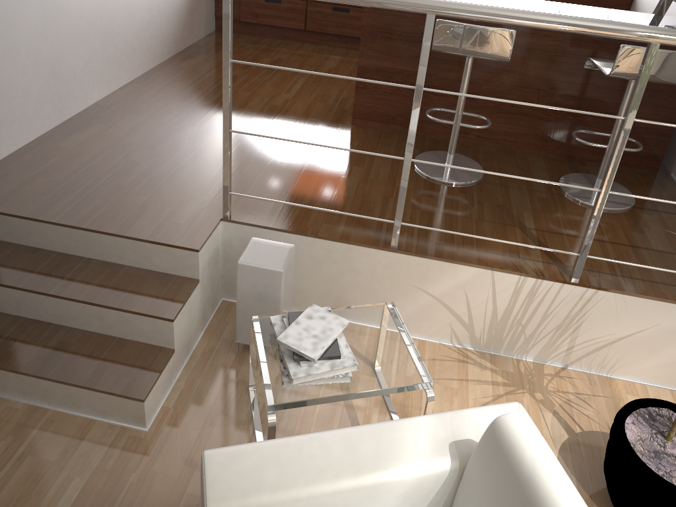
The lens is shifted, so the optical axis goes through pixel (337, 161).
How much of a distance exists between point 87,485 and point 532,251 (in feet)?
6.31

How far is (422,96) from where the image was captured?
3484mm

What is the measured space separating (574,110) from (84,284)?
201 centimetres

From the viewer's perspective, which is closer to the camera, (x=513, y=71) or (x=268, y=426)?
(x=268, y=426)

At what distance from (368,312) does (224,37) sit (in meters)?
1.18

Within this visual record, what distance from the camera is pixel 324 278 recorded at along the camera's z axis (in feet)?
8.54

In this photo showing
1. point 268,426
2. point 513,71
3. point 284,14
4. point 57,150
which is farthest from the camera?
point 284,14

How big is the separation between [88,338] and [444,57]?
7.64 feet

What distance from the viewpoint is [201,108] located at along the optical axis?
12.0ft

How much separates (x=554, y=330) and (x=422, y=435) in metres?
1.22

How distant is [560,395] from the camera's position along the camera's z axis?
7.92 feet

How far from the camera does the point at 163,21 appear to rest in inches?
170

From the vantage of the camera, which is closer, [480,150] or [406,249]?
[406,249]

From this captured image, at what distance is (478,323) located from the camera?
2550 mm

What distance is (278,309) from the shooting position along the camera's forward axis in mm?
2311

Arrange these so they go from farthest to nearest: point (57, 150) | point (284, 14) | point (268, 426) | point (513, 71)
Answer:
1. point (284, 14)
2. point (513, 71)
3. point (57, 150)
4. point (268, 426)

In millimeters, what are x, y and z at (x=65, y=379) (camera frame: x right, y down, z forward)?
(-984, 786, 2083)

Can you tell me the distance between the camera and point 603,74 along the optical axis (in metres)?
3.24

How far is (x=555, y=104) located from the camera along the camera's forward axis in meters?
3.36

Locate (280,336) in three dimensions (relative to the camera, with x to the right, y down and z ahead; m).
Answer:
(-0.19, 0.57, 1.89)

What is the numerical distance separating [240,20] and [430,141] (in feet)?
8.33

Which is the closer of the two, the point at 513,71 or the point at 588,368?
the point at 588,368

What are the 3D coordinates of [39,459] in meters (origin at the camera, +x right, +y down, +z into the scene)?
(-1.01, 1.01, 1.96)
